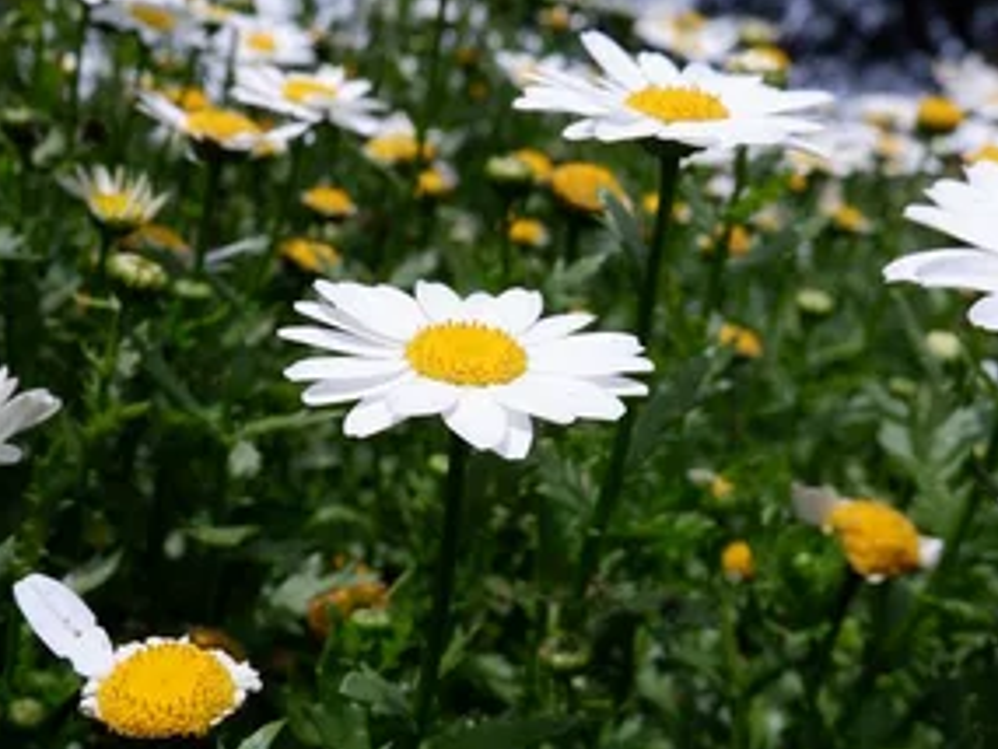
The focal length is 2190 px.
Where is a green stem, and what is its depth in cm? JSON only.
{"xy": [425, 677], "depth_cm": 24.5}
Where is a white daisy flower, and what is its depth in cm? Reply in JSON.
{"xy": [460, 362], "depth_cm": 24.0}
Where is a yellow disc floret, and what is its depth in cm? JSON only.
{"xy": [166, 691], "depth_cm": 22.5}
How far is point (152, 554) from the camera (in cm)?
31.2
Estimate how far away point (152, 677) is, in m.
0.228
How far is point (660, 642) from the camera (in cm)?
32.6
